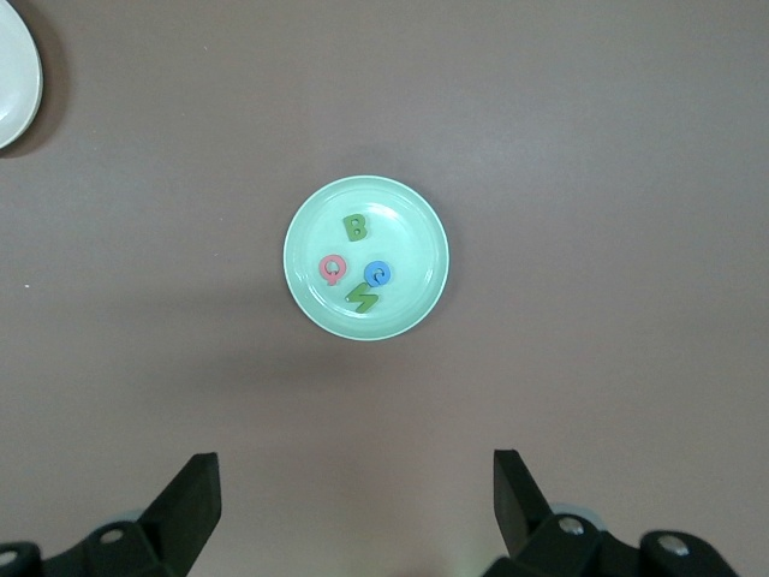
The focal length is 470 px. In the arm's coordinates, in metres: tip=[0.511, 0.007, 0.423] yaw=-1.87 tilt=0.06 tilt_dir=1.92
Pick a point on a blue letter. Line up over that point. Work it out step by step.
Blue letter: pixel (375, 274)
Where the gripper would land: (391, 286)
Error right in the image ≈ -0.021 m
Error up in the image ≈ 0.016 m
Image right, in the arm's axes = (cos(yaw), sin(yaw)) = (cos(-1.87), sin(-1.87)) = (-0.295, -0.956)
Image up, in the arm's axes = (-sin(yaw), cos(yaw)) = (0.956, -0.295)
Move = error right × image right + error up × image up = -0.021 × (-0.295, -0.956) + 0.016 × (0.956, -0.295) = (0.021, 0.015) m
Target = tip + move = (0.511, 0.007) + (0.021, 0.015) = (0.532, 0.022) m
Length of the move = √(0.021² + 0.015²) = 0.026 m
Lined up to begin with (within 0.02 m)? 0.026 ≥ 0.02, so no
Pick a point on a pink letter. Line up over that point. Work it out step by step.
Pink letter: pixel (333, 268)
Where the gripper would land: (391, 286)
Error right in the image ≈ -0.072 m
Error up in the image ≈ 0.024 m
Image right, in the arm's axes = (cos(yaw), sin(yaw)) = (cos(-1.87), sin(-1.87)) = (-0.295, -0.956)
Image up, in the arm's axes = (-sin(yaw), cos(yaw)) = (0.956, -0.295)
Move = error right × image right + error up × image up = -0.072 × (-0.295, -0.956) + 0.024 × (0.956, -0.295) = (0.044, 0.062) m
Target = tip + move = (0.511, 0.007) + (0.044, 0.062) = (0.555, 0.069) m
Length of the move = √(0.044² + 0.062²) = 0.076 m
Lined up to begin with (within 0.02 m)? 0.076 ≥ 0.02, so no
